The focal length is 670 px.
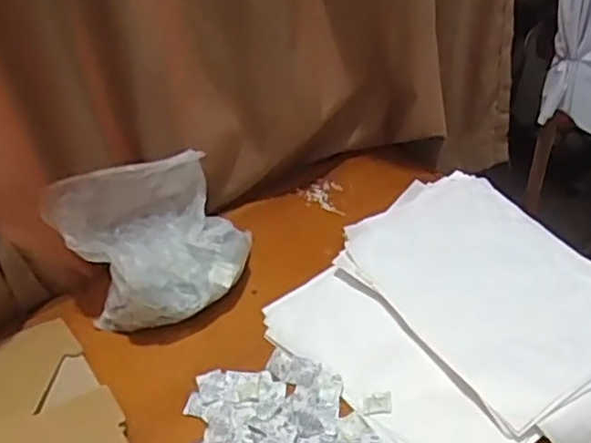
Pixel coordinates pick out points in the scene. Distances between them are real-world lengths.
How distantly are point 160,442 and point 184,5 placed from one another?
0.496 m

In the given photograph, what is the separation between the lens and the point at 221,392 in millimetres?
808

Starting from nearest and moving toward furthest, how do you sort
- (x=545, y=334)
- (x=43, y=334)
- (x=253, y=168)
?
(x=545, y=334) → (x=43, y=334) → (x=253, y=168)

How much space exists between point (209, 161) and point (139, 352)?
289mm

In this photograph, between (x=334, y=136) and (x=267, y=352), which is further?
(x=334, y=136)

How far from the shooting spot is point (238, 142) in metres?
1.004

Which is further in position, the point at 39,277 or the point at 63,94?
the point at 39,277

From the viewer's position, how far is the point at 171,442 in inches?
30.76

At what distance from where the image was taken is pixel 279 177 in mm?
1065

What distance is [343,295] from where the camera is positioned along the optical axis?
0.885 meters

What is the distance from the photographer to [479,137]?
1.207 m

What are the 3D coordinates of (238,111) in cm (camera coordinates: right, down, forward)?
(-7.1, -14.8, 96.5)

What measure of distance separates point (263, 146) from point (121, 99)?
0.738ft

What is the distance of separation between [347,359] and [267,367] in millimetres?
99

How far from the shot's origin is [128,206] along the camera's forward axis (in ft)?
2.961

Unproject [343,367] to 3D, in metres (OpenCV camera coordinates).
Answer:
(0.059, 0.179, 0.814)

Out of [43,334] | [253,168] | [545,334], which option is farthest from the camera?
[253,168]

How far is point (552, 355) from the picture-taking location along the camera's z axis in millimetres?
765

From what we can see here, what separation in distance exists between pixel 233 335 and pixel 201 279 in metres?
0.083

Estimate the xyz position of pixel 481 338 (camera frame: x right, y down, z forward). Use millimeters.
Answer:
(232, 147, 810)

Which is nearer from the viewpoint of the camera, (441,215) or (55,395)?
(55,395)

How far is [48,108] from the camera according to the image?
82.2 centimetres

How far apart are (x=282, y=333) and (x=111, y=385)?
20.5 cm
